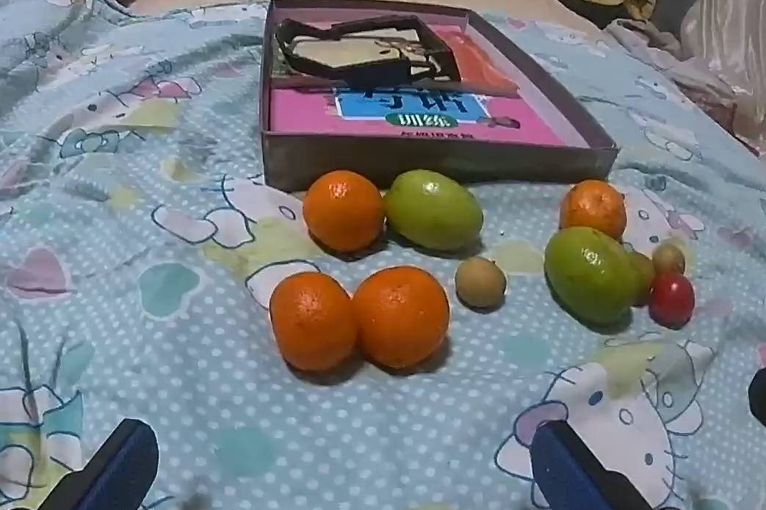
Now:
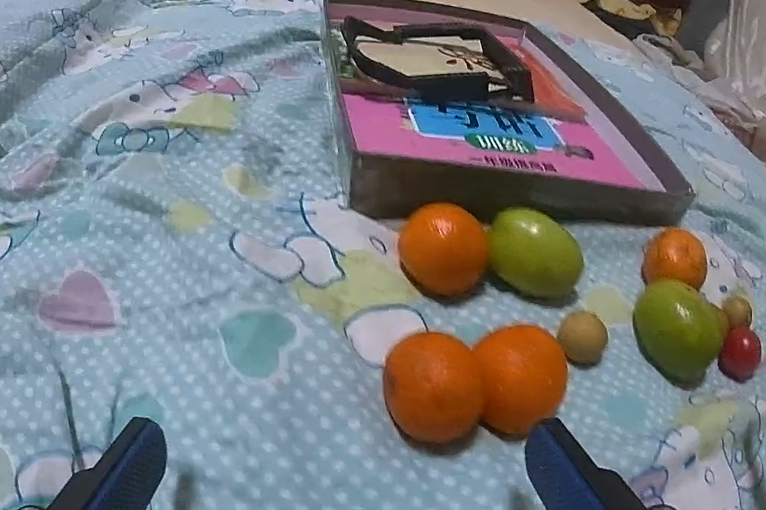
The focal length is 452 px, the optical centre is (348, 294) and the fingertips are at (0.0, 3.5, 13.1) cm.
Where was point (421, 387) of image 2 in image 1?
[289, 316]
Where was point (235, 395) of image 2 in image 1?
[144, 331]
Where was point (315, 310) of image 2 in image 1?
[217, 264]
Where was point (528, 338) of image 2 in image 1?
[405, 277]
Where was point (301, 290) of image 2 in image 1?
[209, 249]
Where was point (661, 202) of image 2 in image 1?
[581, 159]
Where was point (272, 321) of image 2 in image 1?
[179, 272]
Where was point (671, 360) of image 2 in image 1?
[584, 305]
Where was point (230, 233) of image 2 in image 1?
[154, 207]
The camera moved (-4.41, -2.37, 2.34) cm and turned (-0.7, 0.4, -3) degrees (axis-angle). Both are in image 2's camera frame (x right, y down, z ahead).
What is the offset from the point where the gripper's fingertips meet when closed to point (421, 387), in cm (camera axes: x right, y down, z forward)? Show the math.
Same point in image 1: (289, 316)
Lens distortion: small
Without the rotation = (289, 316) rotated by (0.7, -0.4, 3) degrees = (285, 307)
Disparity in x = 285 - 421 = -136 px
Pixels from centre = 285 - 348 = -63 px
Depth = (focal length · move right - pixels from centre · move ahead) / disparity = (452 · (-4.41) - (-63) · 2.34) / (-136) = (-1993.32 - (-147.42)) / (-136) = -1845.9 / (-136) = 13.6 cm
Right of the camera = (x - centre x) · depth / focal length = (421 - 348) · 13.6 / 452 = 2.2 cm
Down from the camera = (y - centre y) · depth / focal length = (387 - 294) · 13.6 / 452 = 2.8 cm
From the fingertips = (right, down, depth) - fingertips = (2.2, 2.8, 13.6) - (0.0, 3.5, 13.1) = (2.2, -0.7, 0.5) cm
Between the fingers? maybe
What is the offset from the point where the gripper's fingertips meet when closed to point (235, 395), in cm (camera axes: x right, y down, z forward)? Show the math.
Same point in image 1: (144, 331)
Lens distortion: too large to triangulate
Estimated depth ≈ 13.7 cm
Right of the camera ≈ -3.6 cm
Down from the camera ≈ 3.2 cm
From the fingertips = (right, down, depth) - fingertips = (-3.6, 3.2, 13.7) - (0.0, 3.5, 13.1) = (-3.6, -0.3, 0.6) cm
Between the fingers? maybe
